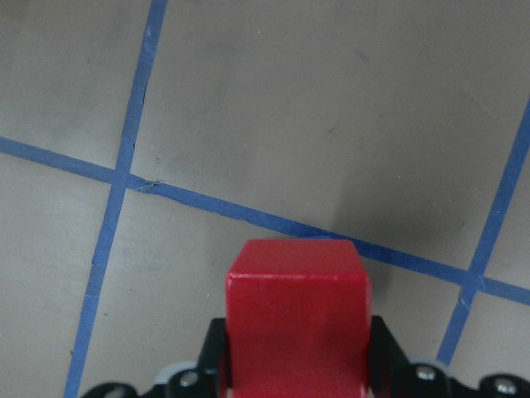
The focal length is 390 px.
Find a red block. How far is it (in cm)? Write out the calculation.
Location: (299, 314)
Endpoints: (227, 318), (370, 318)
Apparent size = 370 - 227 = 143 px
Real size ≈ 5.2 cm
Distance = focal length * real size / apparent size = 390 * 5.2 / 143 = 14.2 cm
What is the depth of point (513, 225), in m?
0.240
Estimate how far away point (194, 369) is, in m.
0.115
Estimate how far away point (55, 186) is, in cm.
25.9
